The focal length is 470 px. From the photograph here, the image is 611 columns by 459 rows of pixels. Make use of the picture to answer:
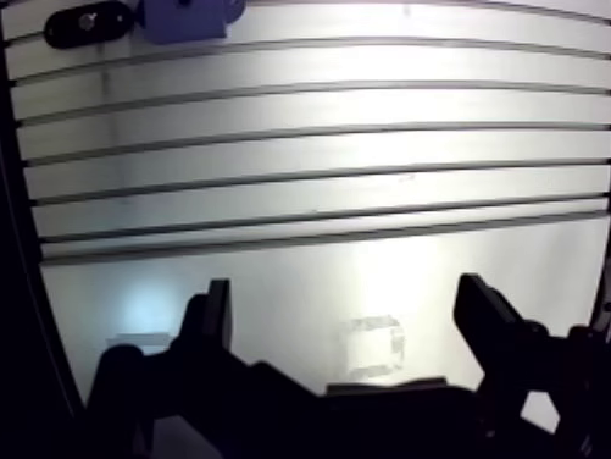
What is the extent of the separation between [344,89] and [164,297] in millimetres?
326

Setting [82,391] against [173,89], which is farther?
[82,391]

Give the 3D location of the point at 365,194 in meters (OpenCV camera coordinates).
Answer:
(0.070, -0.041, 0.549)

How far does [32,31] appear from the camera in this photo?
1.428ft

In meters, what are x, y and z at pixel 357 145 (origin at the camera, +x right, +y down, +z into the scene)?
(0.061, -0.095, 0.529)

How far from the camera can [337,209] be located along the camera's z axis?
0.55 meters

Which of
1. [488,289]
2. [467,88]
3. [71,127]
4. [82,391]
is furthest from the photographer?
[82,391]

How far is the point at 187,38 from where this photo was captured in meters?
0.41

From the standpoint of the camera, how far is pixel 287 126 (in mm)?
511

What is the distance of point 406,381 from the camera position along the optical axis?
0.64 m

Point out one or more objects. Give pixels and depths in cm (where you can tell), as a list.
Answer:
- blue cube-shaped block (190, 15)
- slotted aluminium desk (359, 159): 53.4 cm

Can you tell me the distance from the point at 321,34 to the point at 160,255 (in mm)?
314

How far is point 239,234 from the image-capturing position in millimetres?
548

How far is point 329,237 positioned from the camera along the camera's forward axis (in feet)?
1.83

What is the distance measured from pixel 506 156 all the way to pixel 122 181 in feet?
1.55

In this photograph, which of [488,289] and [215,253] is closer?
[488,289]

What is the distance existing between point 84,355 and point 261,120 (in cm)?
38.7

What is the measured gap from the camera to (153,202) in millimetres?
522
